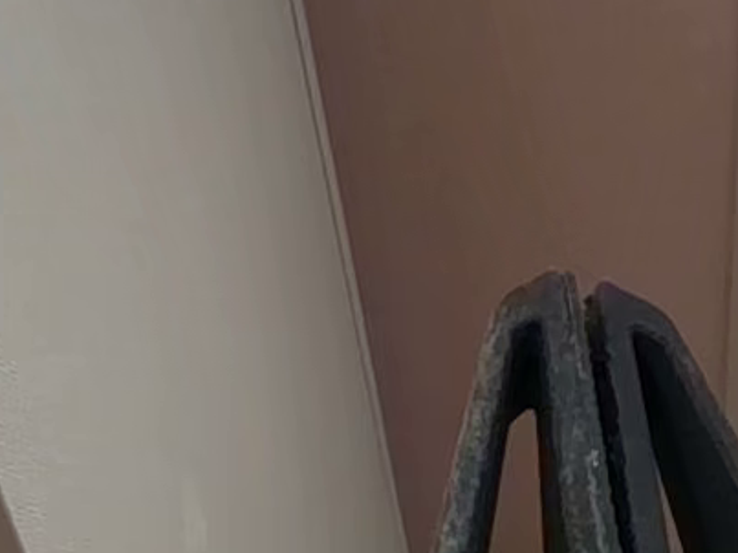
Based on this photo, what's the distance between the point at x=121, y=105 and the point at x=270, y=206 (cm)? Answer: 18.6 cm
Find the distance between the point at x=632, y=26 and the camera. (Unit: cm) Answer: 70.6 cm
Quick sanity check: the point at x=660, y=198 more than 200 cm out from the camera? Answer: No
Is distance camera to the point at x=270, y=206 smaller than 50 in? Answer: Yes
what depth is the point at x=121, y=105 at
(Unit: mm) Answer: 423 mm
